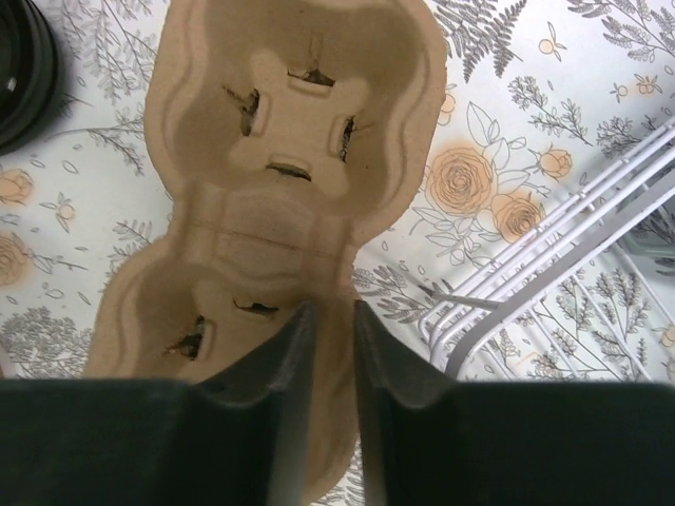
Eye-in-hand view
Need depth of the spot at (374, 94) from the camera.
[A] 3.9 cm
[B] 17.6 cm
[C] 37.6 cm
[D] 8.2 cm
B
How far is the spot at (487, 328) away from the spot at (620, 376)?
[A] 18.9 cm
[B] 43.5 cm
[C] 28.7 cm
A
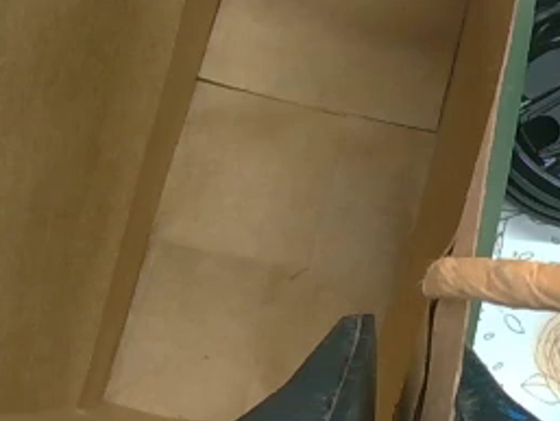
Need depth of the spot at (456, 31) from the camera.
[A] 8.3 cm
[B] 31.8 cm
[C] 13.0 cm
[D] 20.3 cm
B
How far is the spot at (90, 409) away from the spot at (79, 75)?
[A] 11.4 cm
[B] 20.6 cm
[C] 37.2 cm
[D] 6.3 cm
A
